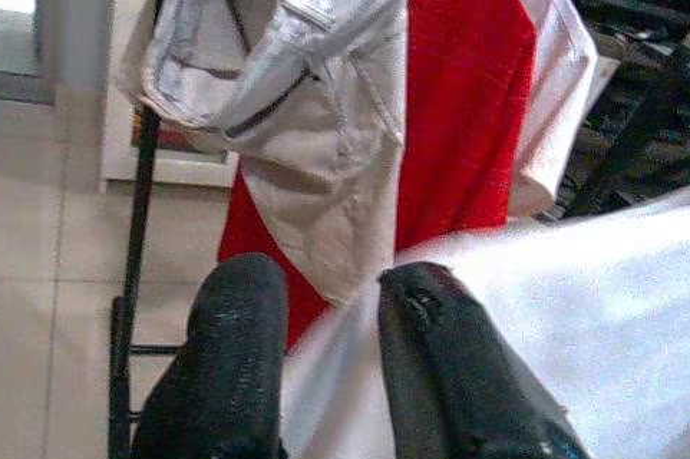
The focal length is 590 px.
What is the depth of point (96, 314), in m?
1.132
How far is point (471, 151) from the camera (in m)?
0.643
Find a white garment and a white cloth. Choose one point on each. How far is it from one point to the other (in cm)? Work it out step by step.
White garment: pixel (567, 52), depth ≈ 61.6 cm
White cloth: pixel (299, 89), depth ≈ 62.2 cm
Gap in the image plane ≈ 28.7 cm
Depth gap = 62.2 − 61.6 = 0.6 cm
Straight-line distance = √(gap in the image plane² + depth gap²) = √(28.7² + 0.6²) = 28.7 cm
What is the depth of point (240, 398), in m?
0.062
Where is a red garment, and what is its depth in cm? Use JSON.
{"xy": [471, 27], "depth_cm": 61.3}
